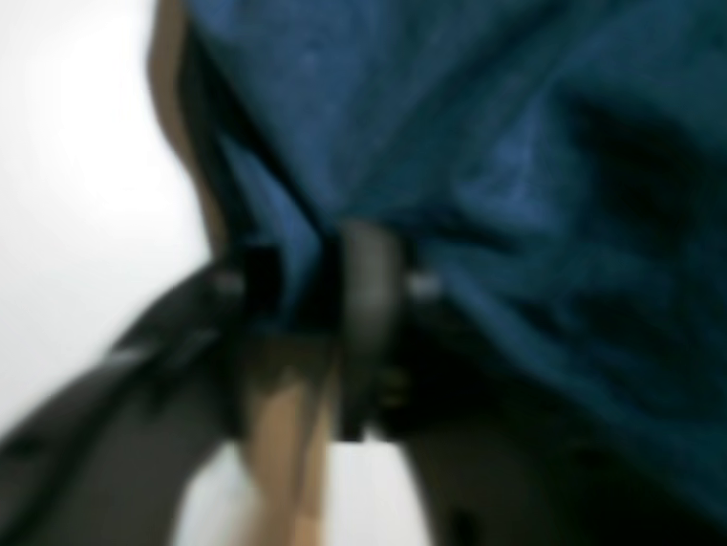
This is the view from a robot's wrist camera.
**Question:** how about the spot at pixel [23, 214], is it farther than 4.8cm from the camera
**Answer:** Yes

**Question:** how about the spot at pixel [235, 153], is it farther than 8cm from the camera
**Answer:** Yes

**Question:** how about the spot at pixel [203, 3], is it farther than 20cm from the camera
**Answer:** No

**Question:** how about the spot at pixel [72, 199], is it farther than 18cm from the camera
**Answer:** No

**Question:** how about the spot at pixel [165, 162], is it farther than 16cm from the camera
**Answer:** No

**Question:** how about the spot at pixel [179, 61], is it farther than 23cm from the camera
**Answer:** No

